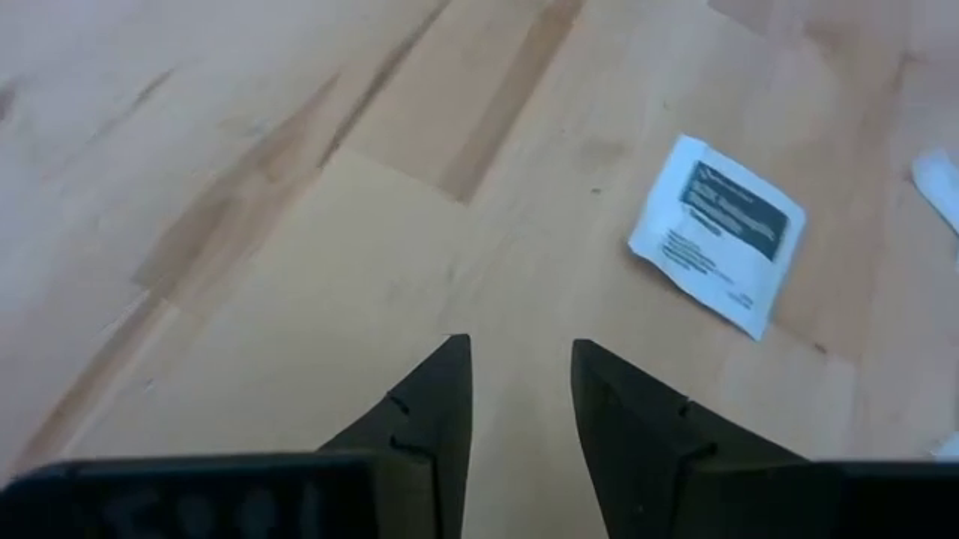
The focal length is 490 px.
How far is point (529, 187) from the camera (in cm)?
15.3
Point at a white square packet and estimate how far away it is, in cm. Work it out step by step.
Position in the image: (721, 225)
Edge pixels: (652, 190), (784, 275)
Size in pixels = sqrt((784 - 652)^2 + (275 - 190)^2) = 157 px
Actual size ≈ 5.1 cm
Depth = focal length * actual size / size in pixels = 490 * 5.1 / 157 = 15.9 cm
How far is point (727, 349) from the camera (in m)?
0.145
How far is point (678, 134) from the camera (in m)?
0.171
